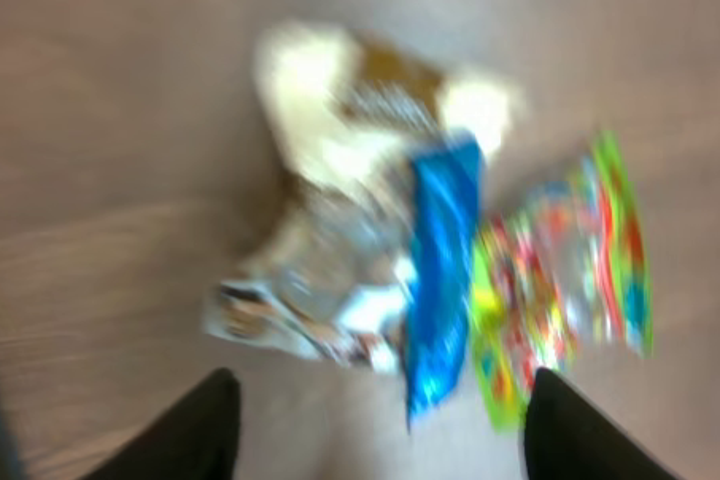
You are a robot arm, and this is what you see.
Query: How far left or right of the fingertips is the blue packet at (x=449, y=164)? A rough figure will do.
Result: 5 centimetres to the right.
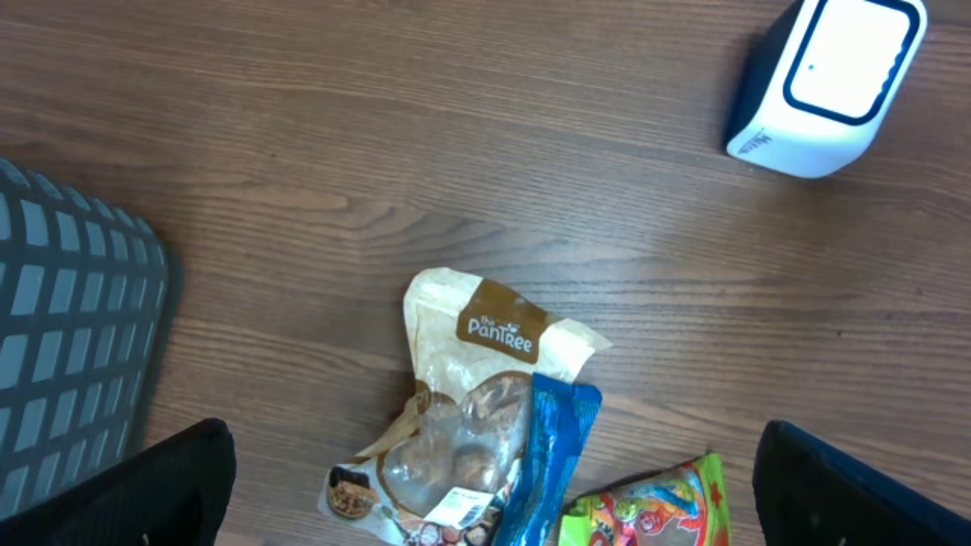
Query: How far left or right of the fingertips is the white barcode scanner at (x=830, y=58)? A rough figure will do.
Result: 25 centimetres to the right.
